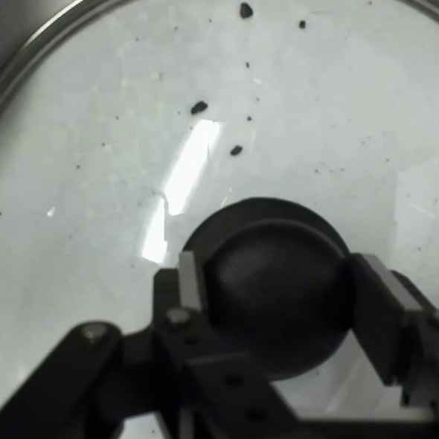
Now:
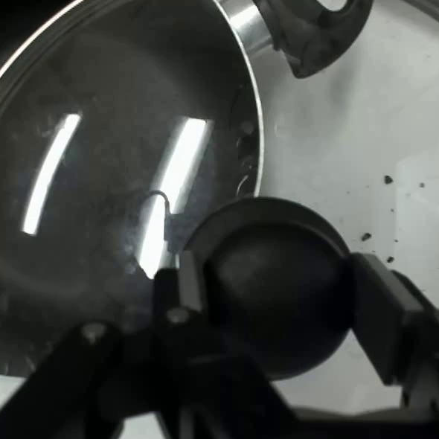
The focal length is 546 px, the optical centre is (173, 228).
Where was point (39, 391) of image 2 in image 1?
on the gripper
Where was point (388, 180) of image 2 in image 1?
[242, 10]
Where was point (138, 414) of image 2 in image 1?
on the gripper
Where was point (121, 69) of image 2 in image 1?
out of view
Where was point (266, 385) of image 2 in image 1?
on the gripper
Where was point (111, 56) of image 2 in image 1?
out of view
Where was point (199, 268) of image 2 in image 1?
on the gripper
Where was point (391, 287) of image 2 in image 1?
on the gripper
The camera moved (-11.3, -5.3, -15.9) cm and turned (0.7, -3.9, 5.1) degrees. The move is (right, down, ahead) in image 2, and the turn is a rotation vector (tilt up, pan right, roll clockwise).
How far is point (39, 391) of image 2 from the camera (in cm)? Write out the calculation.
In image 1: it moves with the camera, so can't triangulate
Estimated depth ≈ 9.9 cm
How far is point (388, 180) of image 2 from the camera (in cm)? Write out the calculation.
In image 1: (242, 10)
Lens distortion: small
Corrected for the turn = (242, 10) rotated by (-0.7, 3.9, -5.1) degrees = (260, 9)
Parallax in y = 9 - 180 = -171 px
Pixels from centre = 9 - 228 = -219 px
Depth = (focal length × move down - pixels from centre × move ahead) / parallax = (546 × (-5.3) - (-219) × (-15.9)) / (-171) = (-2893.8 - 3482.1) / (-171) = -6375.9 / (-171) = 37.3 cm
